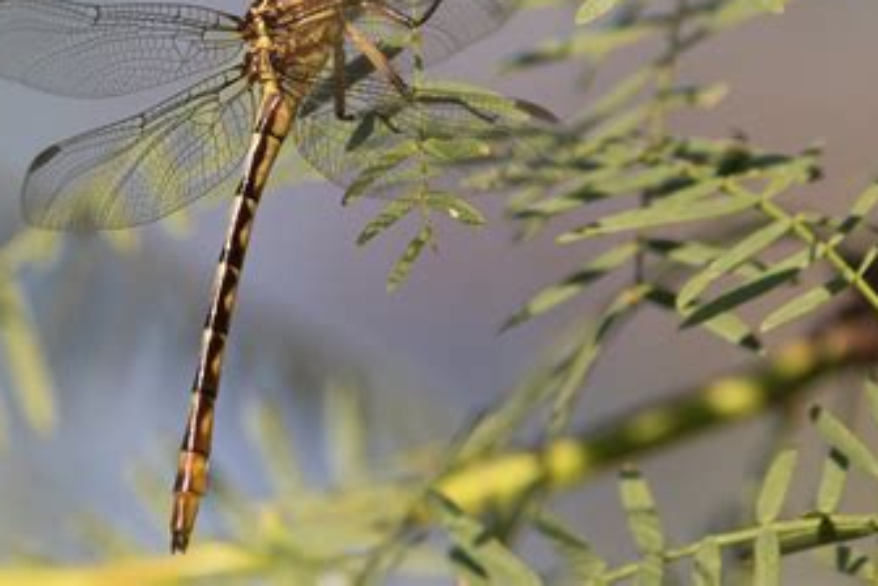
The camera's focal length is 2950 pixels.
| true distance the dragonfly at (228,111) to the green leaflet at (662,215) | 2.9 inches |
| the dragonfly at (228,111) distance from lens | 11.9 inches |
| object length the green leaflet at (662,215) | 0.6 inches |
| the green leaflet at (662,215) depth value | 9.4 inches |
